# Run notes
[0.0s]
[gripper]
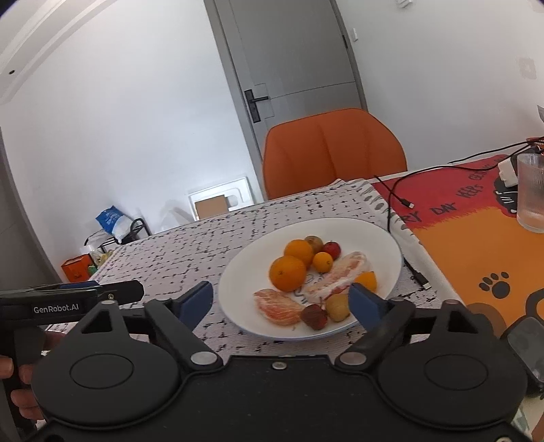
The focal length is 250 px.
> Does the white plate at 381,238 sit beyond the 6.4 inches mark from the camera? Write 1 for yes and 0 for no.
1
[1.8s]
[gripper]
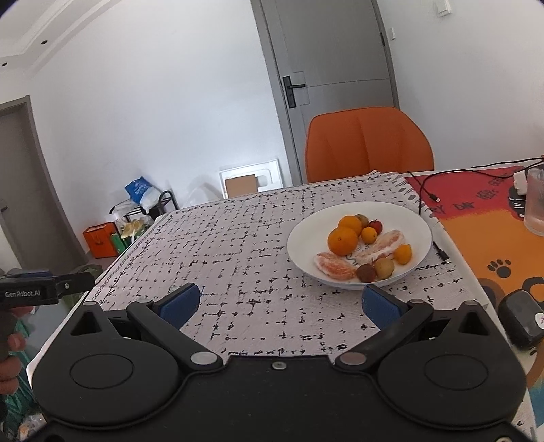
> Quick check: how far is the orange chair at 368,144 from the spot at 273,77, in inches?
42.3 inches
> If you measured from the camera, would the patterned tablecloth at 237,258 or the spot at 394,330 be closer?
the spot at 394,330
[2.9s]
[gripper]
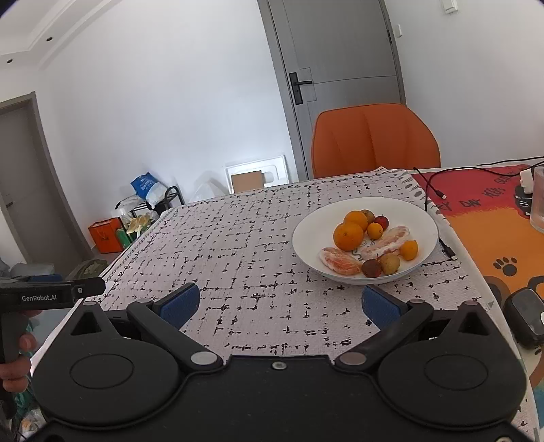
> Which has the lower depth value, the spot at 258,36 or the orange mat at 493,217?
the orange mat at 493,217
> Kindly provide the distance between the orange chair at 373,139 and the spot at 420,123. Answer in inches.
7.4 inches
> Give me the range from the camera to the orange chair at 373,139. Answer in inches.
33.0 inches
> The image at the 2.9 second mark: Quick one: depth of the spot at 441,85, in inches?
37.7 inches
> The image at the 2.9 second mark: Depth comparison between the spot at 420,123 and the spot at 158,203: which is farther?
the spot at 158,203
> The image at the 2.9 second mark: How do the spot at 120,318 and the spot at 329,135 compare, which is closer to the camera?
the spot at 120,318
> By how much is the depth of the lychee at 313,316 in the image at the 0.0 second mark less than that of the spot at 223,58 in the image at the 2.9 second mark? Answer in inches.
50.7 inches
